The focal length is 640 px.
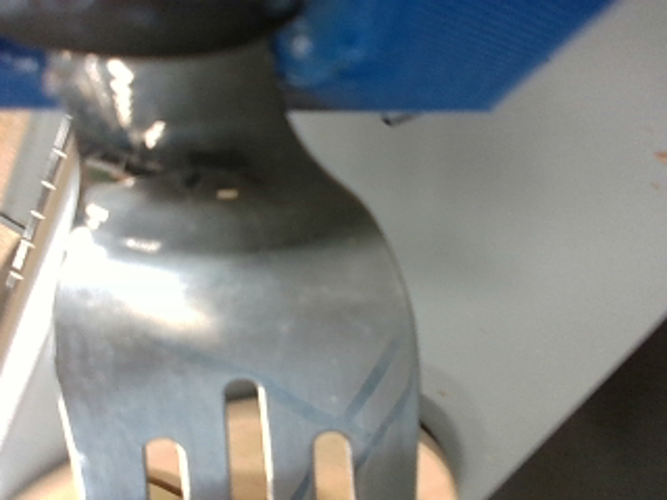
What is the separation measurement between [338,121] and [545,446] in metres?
0.351

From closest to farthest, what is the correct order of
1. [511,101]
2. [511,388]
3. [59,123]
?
[511,101] < [511,388] < [59,123]

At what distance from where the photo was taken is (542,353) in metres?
0.216

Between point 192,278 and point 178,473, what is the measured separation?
0.497 feet

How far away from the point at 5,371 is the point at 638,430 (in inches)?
13.37

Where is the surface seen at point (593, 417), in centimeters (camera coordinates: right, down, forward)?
(16.2, 11.1, 41.6)

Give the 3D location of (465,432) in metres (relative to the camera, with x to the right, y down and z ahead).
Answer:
(0.045, 0.067, 0.233)

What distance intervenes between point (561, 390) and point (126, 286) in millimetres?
187

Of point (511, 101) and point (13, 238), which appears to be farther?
point (13, 238)

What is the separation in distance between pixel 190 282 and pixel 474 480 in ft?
0.663

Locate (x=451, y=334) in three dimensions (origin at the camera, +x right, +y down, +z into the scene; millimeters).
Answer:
(35, 28, 208)

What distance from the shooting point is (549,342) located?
0.702 ft

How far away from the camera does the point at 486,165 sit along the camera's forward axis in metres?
0.181

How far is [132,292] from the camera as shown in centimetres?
7.9

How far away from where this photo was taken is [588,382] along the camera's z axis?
0.226 meters

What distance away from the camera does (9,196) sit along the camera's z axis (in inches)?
14.90

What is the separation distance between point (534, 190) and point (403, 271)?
0.149ft

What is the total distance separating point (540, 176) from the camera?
0.183m

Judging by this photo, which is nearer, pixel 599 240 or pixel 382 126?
pixel 382 126

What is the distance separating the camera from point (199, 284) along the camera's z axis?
79mm

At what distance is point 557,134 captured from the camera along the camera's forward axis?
17.7cm

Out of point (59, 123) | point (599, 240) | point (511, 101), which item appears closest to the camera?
point (511, 101)

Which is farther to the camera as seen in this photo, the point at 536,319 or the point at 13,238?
the point at 13,238
